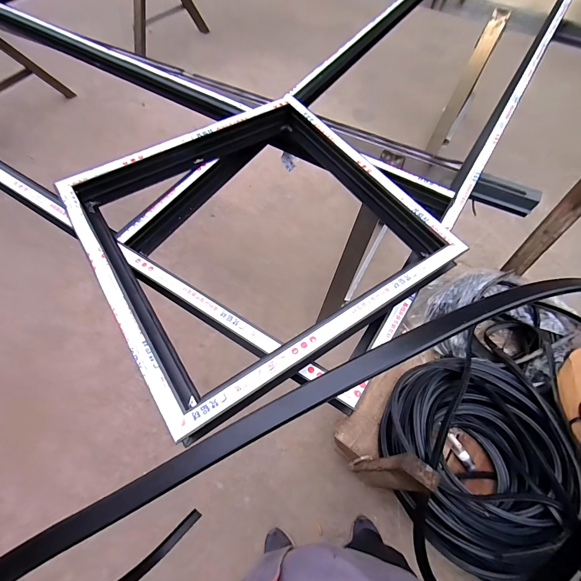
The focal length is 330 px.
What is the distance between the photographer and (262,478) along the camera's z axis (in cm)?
122.1

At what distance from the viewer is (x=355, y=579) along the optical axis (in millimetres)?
331

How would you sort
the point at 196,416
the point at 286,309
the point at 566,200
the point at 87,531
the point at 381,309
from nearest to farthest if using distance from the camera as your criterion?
the point at 87,531 < the point at 196,416 < the point at 381,309 < the point at 566,200 < the point at 286,309

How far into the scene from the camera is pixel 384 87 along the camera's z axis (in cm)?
208.6

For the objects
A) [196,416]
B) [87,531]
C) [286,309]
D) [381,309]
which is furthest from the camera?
[286,309]

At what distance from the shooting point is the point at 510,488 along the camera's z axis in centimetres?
102.7

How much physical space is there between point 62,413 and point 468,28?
100.25 inches

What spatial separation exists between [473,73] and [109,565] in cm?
261.6

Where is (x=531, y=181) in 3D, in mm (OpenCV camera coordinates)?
(1466, -665, 2037)

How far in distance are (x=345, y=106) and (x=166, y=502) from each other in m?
2.408

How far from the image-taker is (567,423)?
1038mm

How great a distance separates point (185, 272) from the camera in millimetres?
1578

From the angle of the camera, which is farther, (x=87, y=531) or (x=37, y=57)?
(x=37, y=57)

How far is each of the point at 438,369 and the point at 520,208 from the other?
0.563 metres

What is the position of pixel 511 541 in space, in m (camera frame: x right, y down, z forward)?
(0.599, 0.681, 0.905)

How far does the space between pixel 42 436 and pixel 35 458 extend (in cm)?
8.0

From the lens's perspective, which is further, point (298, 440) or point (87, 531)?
point (298, 440)

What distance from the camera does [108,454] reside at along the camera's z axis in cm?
127.8

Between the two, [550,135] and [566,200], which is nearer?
[566,200]

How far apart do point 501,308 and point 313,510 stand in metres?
1.145

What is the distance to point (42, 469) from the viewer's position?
1229 mm

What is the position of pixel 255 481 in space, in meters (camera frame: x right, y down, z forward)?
(-0.129, 0.694, 1.218)

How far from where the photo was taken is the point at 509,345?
50.79 inches
